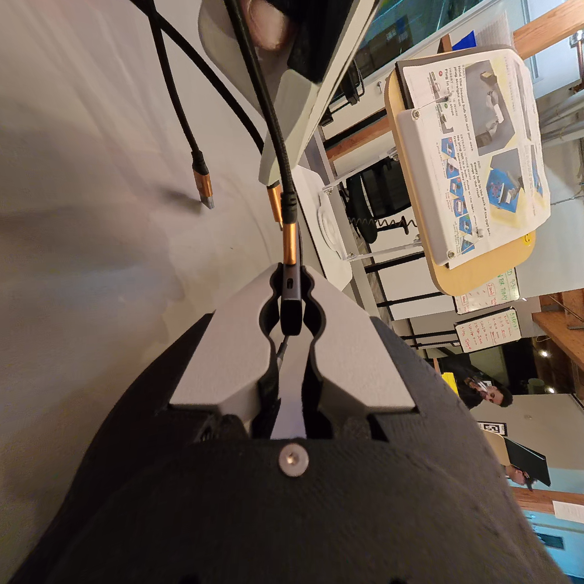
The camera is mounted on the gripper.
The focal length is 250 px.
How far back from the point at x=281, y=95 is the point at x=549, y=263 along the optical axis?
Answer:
3.60 meters
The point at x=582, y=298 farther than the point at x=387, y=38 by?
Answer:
1.00 meters
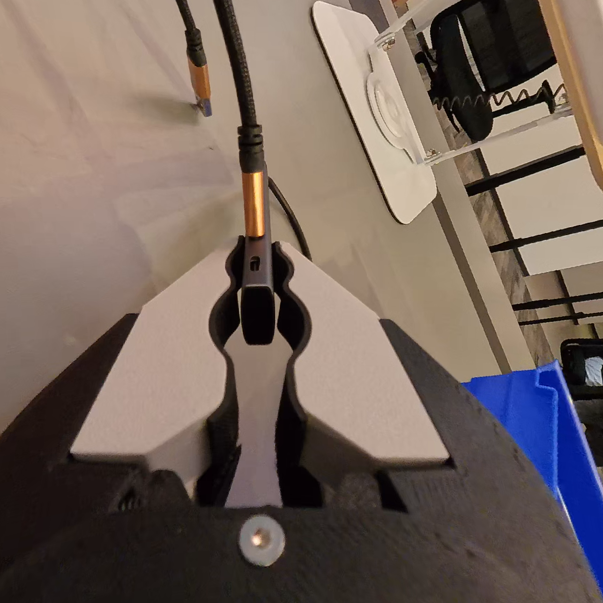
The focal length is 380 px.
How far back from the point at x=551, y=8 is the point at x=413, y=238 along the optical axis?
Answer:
0.12 meters
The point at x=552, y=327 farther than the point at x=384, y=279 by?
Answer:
5.04 meters
